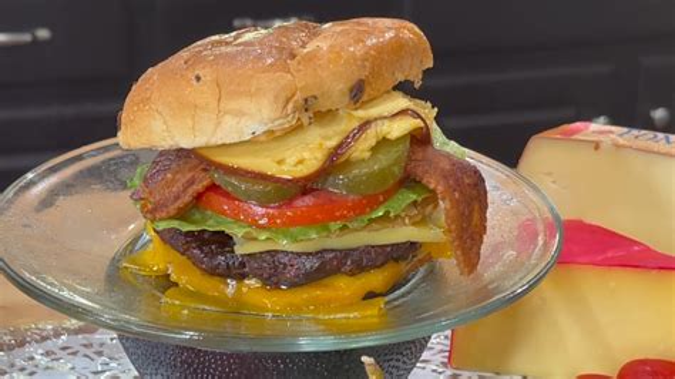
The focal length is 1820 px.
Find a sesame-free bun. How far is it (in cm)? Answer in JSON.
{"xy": [267, 81], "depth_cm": 69.0}
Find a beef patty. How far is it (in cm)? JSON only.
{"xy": [279, 262], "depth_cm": 70.5}
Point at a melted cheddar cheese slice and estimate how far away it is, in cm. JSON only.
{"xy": [264, 297], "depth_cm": 70.6}
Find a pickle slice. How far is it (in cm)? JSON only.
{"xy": [369, 170], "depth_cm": 70.4}
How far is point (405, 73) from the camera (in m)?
0.732
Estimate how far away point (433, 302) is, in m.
0.709
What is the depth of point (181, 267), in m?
0.731
